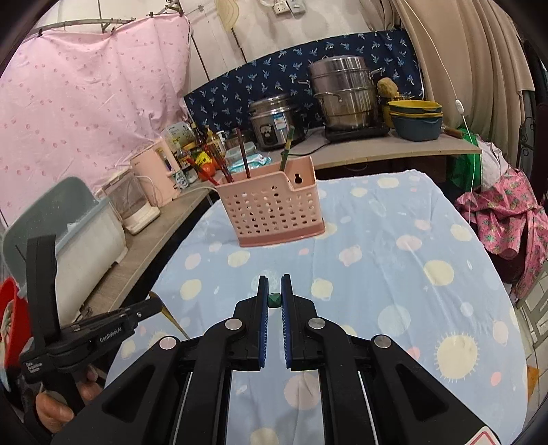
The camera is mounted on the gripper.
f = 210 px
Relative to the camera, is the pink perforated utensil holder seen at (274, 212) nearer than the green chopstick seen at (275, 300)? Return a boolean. False
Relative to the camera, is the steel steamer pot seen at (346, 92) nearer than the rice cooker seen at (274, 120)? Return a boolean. True
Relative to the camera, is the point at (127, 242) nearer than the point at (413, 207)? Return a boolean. False
